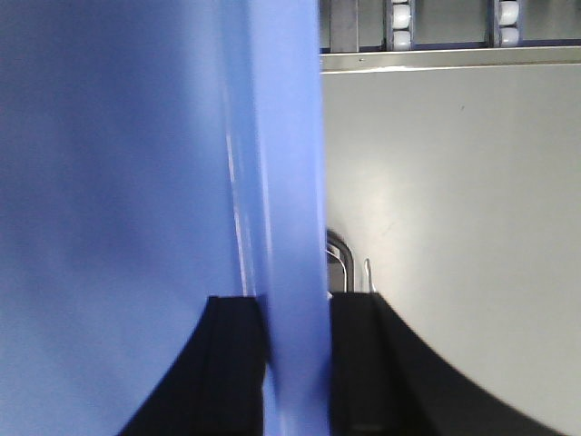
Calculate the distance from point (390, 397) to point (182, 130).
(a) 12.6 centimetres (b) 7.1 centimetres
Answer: a
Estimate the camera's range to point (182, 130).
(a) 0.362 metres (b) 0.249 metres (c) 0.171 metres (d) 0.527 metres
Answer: c
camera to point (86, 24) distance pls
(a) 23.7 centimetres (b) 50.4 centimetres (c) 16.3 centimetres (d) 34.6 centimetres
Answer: c
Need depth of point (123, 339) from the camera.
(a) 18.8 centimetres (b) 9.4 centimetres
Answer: a
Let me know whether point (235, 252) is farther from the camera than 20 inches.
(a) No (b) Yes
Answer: a
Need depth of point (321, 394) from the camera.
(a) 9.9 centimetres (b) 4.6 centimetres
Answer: a
